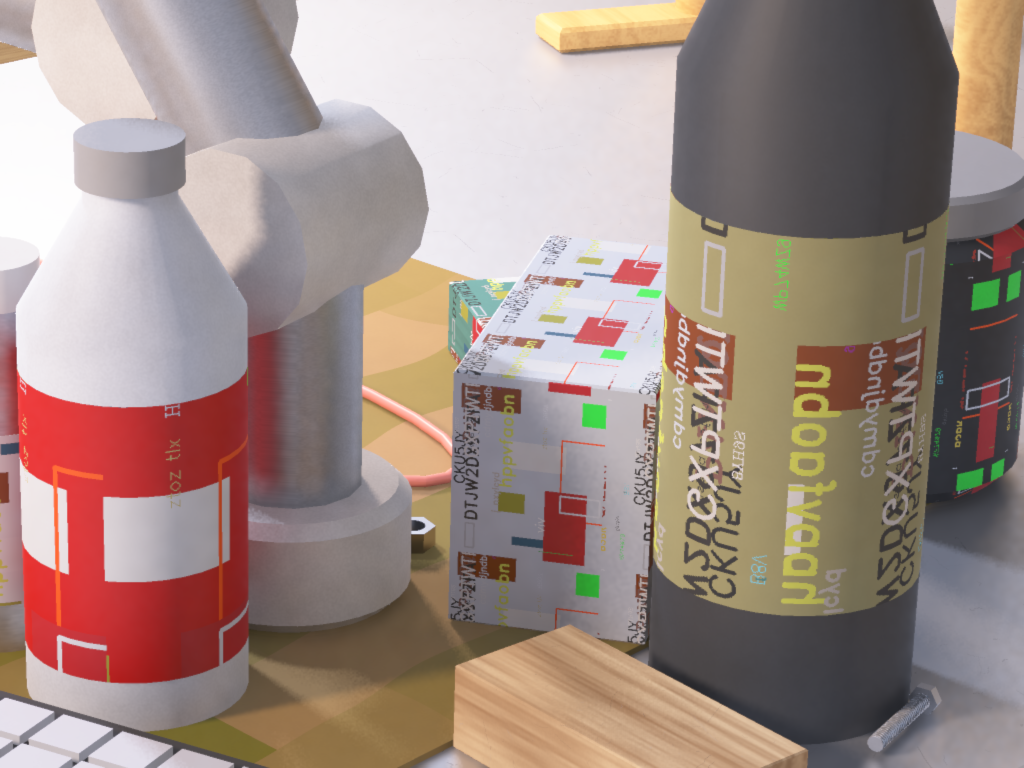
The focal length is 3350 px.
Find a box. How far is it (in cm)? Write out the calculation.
Location: (561, 446)
Edge pixels: (452, 433), (657, 442)
Size in the image = sqrt((657 - 452)**2 + (442 - 433)**2) = 205 px
Real size ~ 6.1 cm
Distance = focal length * real size / size in the image = 3350 * 6.1 / 205 = 99.7 cm
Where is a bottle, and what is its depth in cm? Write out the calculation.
Location: (134, 447)
Edge pixels: (131, 118), (133, 728)
Size in the image = sqrt((133 - 131)**2 + (728 - 118)**2) = 610 px
Real size ~ 16.9 cm
Distance = focal length * real size / size in the image = 3350 * 16.9 / 610 = 92.8 cm
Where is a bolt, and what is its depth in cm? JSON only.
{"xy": [906, 715], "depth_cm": 94.2}
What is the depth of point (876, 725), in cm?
94.5
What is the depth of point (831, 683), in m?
0.93
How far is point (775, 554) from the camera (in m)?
0.92
